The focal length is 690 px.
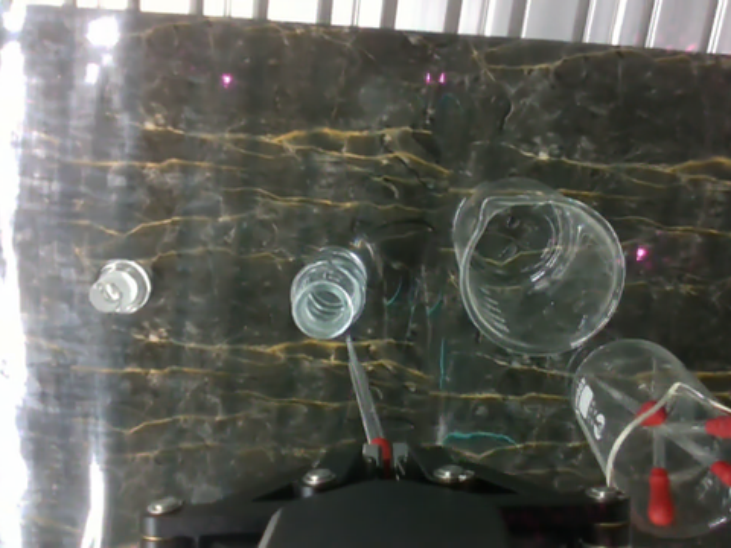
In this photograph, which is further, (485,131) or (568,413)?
(568,413)

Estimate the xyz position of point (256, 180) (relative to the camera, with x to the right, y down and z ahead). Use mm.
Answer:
(-71, -61, 451)

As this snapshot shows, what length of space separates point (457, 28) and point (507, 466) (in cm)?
30.3

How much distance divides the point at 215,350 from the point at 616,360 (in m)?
0.273

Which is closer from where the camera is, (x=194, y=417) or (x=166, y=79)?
(x=166, y=79)

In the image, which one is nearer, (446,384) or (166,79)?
(166,79)

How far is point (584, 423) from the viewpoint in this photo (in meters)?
0.433

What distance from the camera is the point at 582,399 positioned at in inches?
17.27

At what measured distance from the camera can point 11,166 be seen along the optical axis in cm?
45.7

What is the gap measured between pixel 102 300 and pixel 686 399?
0.361 m

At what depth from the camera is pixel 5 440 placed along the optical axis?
511 millimetres

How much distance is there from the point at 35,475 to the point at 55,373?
0.276 ft

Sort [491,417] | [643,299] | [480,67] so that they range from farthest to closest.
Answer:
1. [491,417]
2. [643,299]
3. [480,67]

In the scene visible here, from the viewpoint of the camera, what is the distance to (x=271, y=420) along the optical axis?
1.630 ft

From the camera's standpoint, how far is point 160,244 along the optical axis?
0.466 meters

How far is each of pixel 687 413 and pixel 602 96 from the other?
197 millimetres

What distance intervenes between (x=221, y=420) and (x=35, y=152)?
21.7cm

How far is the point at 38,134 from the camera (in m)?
0.451

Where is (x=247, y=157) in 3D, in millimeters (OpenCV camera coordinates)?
(-76, -75, 448)

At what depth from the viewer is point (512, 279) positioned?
457 mm

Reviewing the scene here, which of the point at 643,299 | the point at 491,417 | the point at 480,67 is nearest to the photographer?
the point at 480,67

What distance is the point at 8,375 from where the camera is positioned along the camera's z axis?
49.7 cm

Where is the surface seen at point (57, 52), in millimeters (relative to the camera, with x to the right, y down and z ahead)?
(-191, -137, 437)
